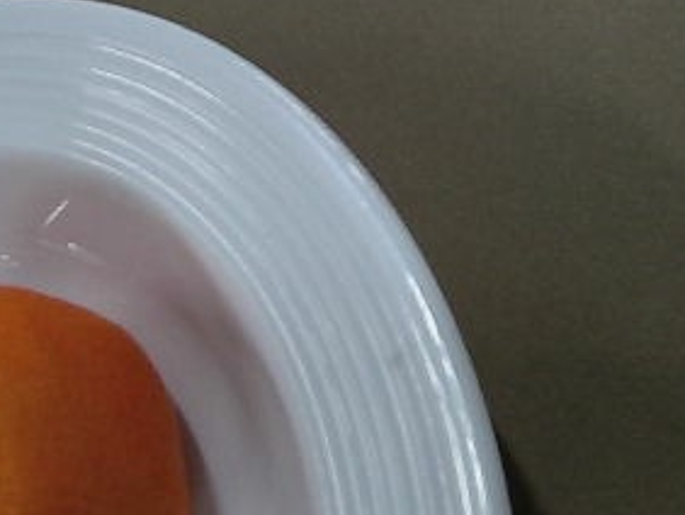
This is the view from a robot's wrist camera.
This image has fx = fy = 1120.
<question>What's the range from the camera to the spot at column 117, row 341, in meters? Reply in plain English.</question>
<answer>In this image, the depth of the spot at column 117, row 341 is roughly 0.184 meters.</answer>
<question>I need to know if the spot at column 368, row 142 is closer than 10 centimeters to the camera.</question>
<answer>no</answer>
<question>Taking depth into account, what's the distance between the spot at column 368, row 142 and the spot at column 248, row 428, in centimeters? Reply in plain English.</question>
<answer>Measured in 3D, the distance from the spot at column 368, row 142 to the spot at column 248, row 428 is 6.2 centimeters.</answer>
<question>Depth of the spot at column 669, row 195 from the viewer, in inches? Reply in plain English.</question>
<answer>In this image, the depth of the spot at column 669, row 195 is roughly 7.5 inches.</answer>
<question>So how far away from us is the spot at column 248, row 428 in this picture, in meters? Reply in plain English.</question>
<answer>The camera is separated from the spot at column 248, row 428 by 0.182 meters.</answer>
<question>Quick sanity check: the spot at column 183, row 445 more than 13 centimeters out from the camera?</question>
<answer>yes</answer>
